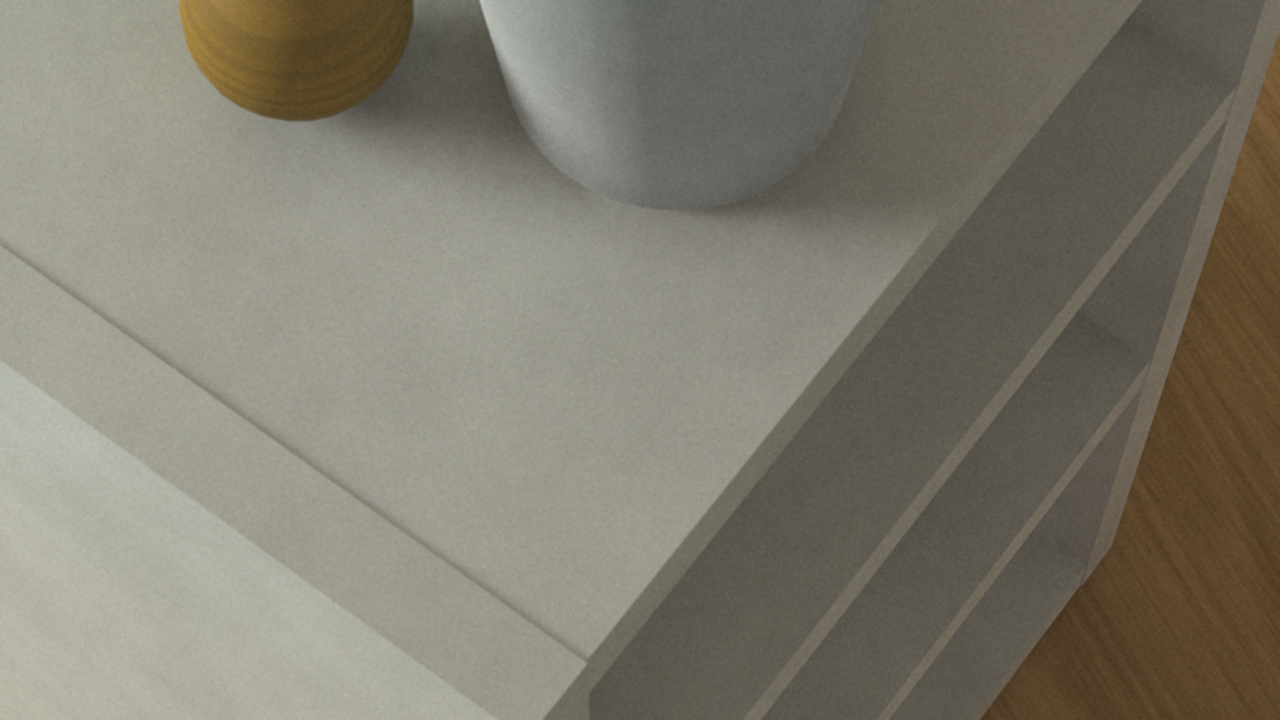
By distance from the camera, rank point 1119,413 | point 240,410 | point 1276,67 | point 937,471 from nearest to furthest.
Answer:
point 240,410 < point 937,471 < point 1119,413 < point 1276,67

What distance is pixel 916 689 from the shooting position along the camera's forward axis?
3.430ft

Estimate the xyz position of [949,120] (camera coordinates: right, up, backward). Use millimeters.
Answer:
(54, 42, -628)

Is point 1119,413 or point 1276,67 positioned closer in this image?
point 1119,413

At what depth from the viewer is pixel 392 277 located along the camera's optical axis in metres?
0.615

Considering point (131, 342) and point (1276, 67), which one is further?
point (1276, 67)

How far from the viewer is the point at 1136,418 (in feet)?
3.172

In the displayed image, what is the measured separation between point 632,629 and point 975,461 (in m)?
0.328

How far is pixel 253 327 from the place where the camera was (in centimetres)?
61.1

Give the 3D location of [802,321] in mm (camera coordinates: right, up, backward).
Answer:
(28, 7, -611)

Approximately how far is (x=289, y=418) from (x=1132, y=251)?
34.0cm

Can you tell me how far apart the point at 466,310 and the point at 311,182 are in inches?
1.44

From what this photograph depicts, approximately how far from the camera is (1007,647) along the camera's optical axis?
1.051 meters

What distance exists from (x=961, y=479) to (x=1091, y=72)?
0.496ft

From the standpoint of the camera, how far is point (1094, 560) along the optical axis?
1.067 meters

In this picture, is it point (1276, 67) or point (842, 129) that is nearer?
point (842, 129)

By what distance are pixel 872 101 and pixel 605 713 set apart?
0.542 ft

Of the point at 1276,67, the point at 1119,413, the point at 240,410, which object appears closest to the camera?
the point at 240,410

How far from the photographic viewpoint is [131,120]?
2.058 feet

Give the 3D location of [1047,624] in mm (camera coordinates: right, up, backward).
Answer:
(120, -78, -1064)

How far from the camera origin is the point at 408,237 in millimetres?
618

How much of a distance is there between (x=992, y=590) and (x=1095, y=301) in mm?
159

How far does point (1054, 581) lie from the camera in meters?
1.060
